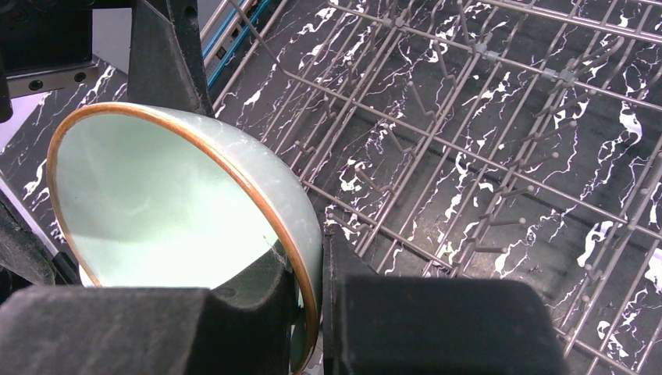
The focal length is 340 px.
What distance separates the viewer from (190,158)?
132 millimetres

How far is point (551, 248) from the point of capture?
1.082 ft

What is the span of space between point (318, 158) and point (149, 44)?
275mm

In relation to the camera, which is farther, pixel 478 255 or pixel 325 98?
pixel 325 98

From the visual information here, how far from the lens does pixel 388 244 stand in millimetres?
374

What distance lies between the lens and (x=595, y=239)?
12.65 inches

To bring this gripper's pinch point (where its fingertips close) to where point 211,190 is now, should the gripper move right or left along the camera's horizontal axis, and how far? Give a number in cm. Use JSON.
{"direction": "left", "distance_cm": 4.2}

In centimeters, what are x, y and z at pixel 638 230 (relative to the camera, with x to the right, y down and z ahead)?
(26.0, 3.3, 28.4)

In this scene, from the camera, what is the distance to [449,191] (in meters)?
0.370

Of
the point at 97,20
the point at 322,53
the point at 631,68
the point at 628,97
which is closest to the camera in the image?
the point at 628,97

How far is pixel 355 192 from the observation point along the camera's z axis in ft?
1.309

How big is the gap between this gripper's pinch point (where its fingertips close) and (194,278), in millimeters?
60

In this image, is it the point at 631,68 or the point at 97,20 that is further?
the point at 97,20

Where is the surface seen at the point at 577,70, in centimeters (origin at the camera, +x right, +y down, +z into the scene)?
(26.7, -13.0, 36.3)

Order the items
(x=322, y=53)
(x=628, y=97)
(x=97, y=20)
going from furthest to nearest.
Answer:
(x=97, y=20) → (x=322, y=53) → (x=628, y=97)

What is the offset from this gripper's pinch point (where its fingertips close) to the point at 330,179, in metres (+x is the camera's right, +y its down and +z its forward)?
(0.007, -0.032, 0.263)

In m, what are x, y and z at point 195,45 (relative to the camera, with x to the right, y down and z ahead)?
(-0.066, -0.070, 0.163)

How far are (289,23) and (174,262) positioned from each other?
436mm

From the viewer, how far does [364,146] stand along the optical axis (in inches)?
16.18

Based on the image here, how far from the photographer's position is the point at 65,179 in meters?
0.130

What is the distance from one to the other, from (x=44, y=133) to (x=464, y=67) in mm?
679

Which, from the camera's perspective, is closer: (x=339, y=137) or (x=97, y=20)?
(x=339, y=137)

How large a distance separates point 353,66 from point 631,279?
1.218 ft

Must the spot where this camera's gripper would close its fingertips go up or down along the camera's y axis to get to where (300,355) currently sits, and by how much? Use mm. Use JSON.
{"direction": "down", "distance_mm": 34}

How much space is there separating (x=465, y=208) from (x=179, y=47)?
12.15 inches

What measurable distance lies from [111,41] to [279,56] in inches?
10.72

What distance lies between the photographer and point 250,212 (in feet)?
0.463
